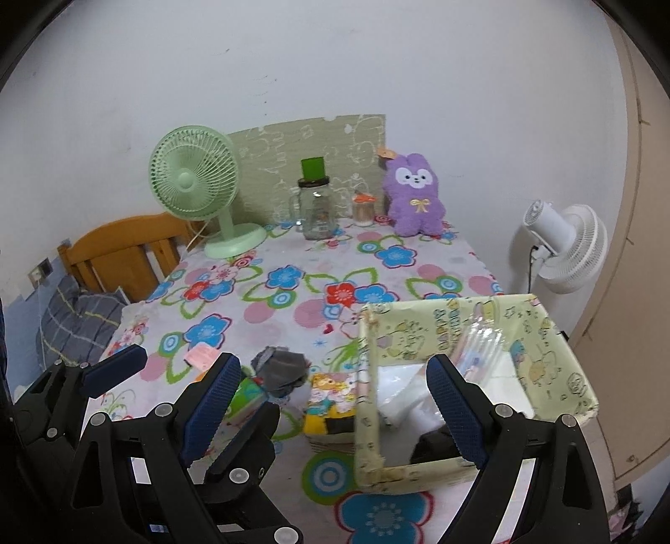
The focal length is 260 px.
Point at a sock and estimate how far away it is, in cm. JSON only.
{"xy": [278, 370], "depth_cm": 26.5}
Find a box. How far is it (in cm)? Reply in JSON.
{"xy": [544, 334], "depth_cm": 18.6}
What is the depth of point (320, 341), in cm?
33.7
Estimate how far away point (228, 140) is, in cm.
41.3
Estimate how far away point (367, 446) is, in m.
0.132
